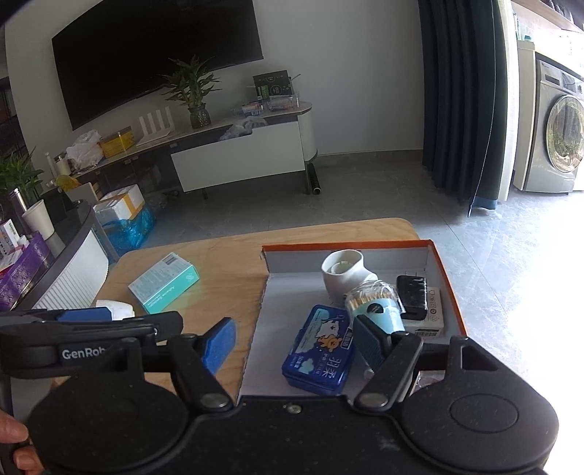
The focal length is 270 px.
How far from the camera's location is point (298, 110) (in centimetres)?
113.3

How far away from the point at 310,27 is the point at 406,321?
1519 mm

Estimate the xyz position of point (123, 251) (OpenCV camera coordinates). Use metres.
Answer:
(-0.868, -0.026, 1.191)

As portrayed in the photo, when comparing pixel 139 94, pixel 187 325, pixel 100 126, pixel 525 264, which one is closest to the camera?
pixel 187 325

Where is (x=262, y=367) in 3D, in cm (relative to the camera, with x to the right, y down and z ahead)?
(-3.4, 11.8, 27.5)

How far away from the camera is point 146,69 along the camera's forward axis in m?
1.09

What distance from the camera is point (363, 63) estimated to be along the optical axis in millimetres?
1200

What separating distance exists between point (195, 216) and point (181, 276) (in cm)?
110.3

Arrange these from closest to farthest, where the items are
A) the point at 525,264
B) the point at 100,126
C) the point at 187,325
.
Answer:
1. the point at 187,325
2. the point at 525,264
3. the point at 100,126

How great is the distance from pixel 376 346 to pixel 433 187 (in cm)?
143.0

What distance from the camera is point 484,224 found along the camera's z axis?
990 millimetres

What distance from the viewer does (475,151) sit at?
927mm

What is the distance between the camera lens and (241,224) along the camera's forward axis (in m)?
1.25

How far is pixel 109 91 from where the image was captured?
3.782 feet

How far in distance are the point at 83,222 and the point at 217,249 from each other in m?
0.46

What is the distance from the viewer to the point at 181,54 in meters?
1.06

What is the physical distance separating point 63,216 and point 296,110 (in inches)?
41.30

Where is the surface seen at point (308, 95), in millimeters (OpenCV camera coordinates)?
(79, -904, 1339)

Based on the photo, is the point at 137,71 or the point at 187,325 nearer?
the point at 187,325

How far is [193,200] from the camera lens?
1543 mm

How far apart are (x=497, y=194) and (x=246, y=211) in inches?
48.25

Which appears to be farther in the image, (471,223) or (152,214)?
(152,214)
